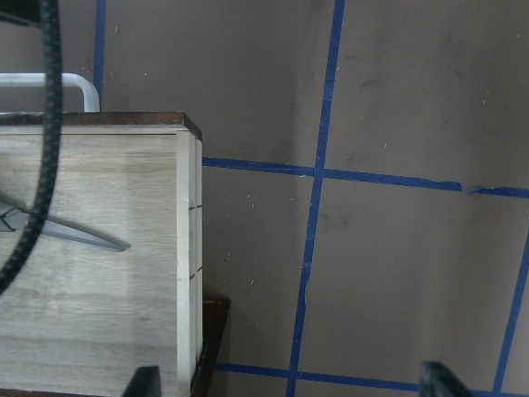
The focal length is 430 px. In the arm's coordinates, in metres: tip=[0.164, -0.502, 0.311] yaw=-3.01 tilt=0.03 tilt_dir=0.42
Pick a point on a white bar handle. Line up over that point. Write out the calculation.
White bar handle: at (20, 79)
Where the gripper would land: (277, 239)
Offset right in the picture ≈ -0.193 m
Offset up in the picture ≈ 0.149 m
Picture right, in the arm's axes = (cos(yaw), sin(yaw)) = (cos(-3.01), sin(-3.01)) = (-0.991, -0.131)
Picture up, in the arm's axes = (-sin(yaw), cos(yaw)) = (0.131, -0.991)
Move = offset right * picture right + offset up * picture up = -0.193 * (-0.991, -0.131) + 0.149 * (0.131, -0.991) = (0.211, -0.122) m
New position = tip + move = (0.164, -0.502) + (0.211, -0.122) = (0.375, -0.624) m
Length of the move = sqrt(0.211^2 + (-0.122)^2) = 0.244 m
Lined up before the move (within 0.02 m)? 0.244 >= 0.02, so no
